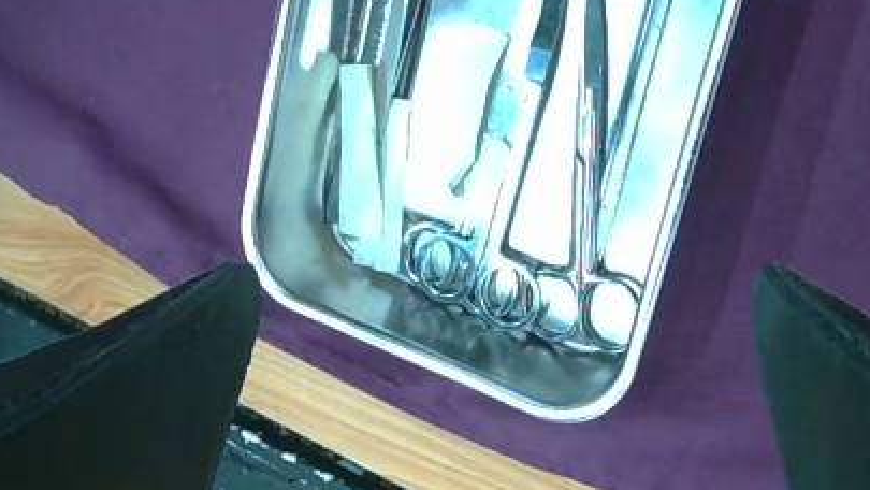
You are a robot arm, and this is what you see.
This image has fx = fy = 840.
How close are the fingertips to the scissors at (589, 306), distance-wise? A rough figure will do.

Around 17cm, I'd say.

